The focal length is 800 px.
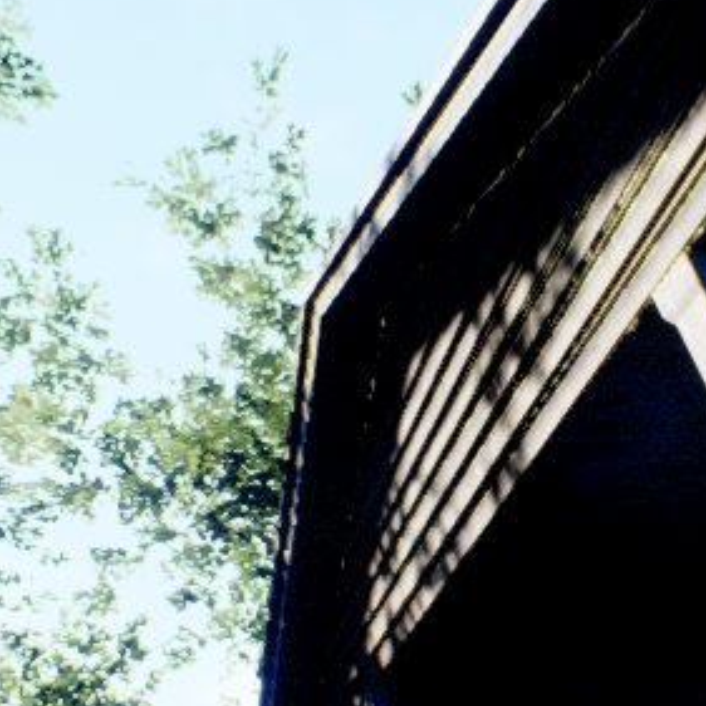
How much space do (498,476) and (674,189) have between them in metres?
1.98

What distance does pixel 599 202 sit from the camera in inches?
143

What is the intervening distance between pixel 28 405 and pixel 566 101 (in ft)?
67.7

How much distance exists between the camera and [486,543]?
481 cm

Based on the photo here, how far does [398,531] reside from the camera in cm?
605

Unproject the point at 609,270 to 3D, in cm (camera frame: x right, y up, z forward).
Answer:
(115, 37, 354)

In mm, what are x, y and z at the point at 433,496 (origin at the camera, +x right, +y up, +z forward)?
(554, -982, 5407)

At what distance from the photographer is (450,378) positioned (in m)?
5.15

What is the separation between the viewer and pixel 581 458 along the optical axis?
4202mm

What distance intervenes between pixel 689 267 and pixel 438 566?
9.88ft

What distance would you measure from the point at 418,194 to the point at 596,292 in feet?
4.04

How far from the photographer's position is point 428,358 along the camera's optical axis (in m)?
5.50

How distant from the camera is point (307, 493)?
6772 millimetres

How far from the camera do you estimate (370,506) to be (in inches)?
262

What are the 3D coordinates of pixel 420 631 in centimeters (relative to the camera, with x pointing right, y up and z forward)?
(50, -209, 581)

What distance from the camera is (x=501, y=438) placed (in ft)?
14.7
